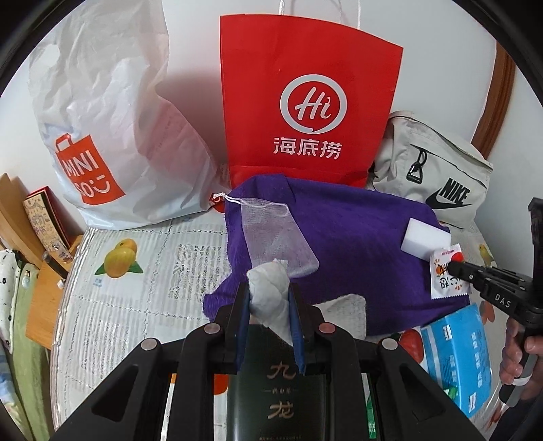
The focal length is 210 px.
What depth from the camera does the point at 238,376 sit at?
128 mm

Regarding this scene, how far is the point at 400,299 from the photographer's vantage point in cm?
22.9

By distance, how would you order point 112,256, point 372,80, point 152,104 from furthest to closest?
point 112,256, point 372,80, point 152,104

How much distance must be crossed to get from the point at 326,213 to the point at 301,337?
261 mm

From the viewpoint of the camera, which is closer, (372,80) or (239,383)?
(239,383)

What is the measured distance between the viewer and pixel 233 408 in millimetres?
111

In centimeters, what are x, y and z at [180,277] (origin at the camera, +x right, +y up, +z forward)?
(-10.8, -5.2, 23.7)

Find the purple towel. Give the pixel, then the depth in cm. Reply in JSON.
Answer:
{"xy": [356, 237], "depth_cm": 28.6}

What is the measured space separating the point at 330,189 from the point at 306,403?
0.28 metres

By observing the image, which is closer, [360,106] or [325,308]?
[325,308]

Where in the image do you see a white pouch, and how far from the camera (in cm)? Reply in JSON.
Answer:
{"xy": [270, 292], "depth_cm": 10.5}

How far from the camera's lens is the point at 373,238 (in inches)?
11.32

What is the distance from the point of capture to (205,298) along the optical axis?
0.573ft

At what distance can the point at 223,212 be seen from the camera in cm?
30.4

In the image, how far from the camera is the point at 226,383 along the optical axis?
0.17 metres

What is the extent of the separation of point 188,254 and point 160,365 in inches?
8.26

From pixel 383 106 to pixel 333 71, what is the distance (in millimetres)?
86

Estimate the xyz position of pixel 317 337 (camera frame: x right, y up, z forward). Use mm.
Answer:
(20, -41, 76)

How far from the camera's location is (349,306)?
0.388 feet
